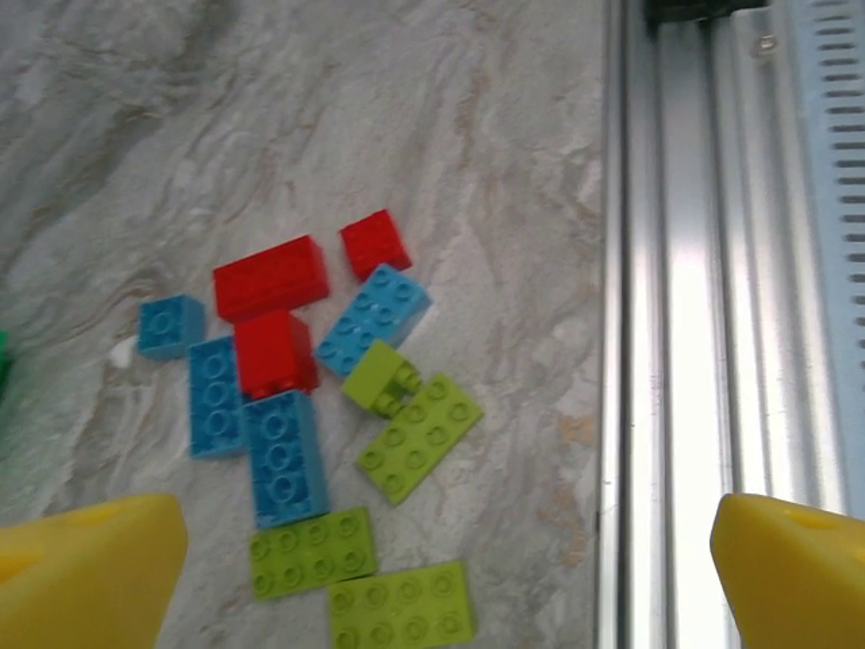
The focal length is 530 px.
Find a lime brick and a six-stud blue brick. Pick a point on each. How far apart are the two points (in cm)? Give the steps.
Lime brick: at (322, 550), depth ≈ 26.1 cm
Six-stud blue brick: at (388, 304), depth ≈ 28.5 cm
Gap across the image ≈ 12.6 cm
Depth gap = 28.5 - 26.1 = 2.4 cm
Distance = √(gap across the image² + depth gap²) = √(12.6² + 2.4²) = 12.8 cm
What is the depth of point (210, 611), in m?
0.271
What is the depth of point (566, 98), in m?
0.327
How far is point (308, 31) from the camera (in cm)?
39.6
